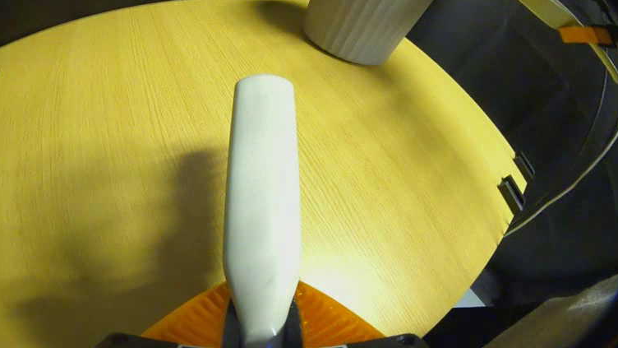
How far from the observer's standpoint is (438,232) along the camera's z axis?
0.298 metres

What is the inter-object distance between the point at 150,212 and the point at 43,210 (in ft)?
0.362

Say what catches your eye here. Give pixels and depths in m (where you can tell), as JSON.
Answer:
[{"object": "dark bracket", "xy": [510, 190]}, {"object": "yellow round table", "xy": [79, 149], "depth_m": 0.180}, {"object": "white broom", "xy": [262, 190], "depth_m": 0.118}, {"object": "bin", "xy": [366, 4], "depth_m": 0.296}]

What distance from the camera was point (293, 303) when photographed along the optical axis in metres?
0.114

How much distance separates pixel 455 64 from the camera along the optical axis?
605 millimetres

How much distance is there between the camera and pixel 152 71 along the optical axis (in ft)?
0.825

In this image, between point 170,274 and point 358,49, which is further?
point 358,49

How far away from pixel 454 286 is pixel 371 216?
16.7 centimetres

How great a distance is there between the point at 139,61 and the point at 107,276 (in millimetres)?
285

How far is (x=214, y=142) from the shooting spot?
9.56 inches

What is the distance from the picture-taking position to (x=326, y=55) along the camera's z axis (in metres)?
0.387

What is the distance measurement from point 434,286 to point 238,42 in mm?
449

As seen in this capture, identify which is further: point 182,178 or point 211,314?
point 182,178

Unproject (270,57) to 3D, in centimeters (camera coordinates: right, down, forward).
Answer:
(-4.8, -18.7, 33.5)

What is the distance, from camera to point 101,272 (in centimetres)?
14.8

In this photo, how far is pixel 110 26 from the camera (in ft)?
0.845

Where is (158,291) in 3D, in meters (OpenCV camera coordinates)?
(-0.113, 0.108, 0.163)

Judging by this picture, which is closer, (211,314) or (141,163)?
(211,314)
